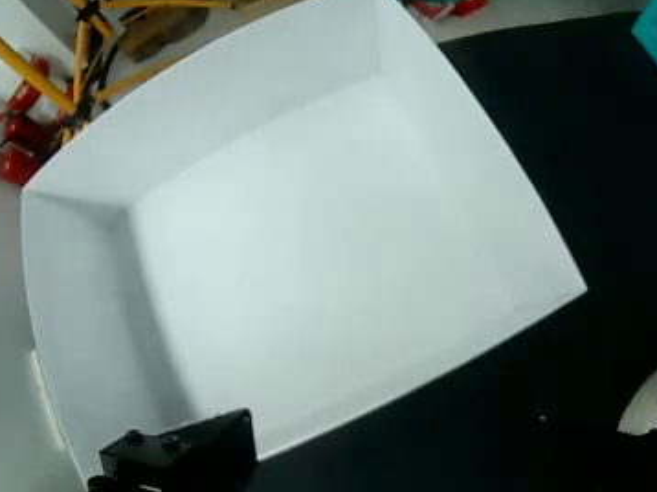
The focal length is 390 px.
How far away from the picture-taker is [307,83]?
0.372 metres

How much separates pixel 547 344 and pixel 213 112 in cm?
38.7

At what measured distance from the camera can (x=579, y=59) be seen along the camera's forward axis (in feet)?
1.223

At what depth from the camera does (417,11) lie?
1246 millimetres

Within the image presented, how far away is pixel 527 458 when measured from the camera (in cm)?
28.3

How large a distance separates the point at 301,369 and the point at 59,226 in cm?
29.6

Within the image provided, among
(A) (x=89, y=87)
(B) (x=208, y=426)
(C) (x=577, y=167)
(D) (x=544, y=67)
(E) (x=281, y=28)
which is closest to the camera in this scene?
(B) (x=208, y=426)

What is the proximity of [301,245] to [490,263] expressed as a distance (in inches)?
6.95

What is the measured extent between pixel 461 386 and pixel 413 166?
0.212 metres

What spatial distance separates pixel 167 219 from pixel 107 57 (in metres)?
1.746

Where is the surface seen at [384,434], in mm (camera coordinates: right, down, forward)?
(46, 167, 314)

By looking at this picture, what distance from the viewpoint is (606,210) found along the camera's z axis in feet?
1.066

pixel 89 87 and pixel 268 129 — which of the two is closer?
pixel 268 129

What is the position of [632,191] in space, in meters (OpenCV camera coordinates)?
(0.323, -0.068, 0.324)

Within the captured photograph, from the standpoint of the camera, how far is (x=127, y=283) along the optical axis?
1.299 ft

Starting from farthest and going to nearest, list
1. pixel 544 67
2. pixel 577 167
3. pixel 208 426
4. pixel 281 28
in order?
pixel 544 67 > pixel 577 167 > pixel 281 28 > pixel 208 426

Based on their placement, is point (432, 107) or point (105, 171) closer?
point (432, 107)

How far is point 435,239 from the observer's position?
34.6 centimetres

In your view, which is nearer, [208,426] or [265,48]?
[208,426]

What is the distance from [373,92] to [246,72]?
14.1 cm

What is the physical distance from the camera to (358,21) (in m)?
0.313

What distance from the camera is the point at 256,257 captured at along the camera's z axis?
14.67 inches

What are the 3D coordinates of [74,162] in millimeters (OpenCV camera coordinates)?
(-252, -86, 315)
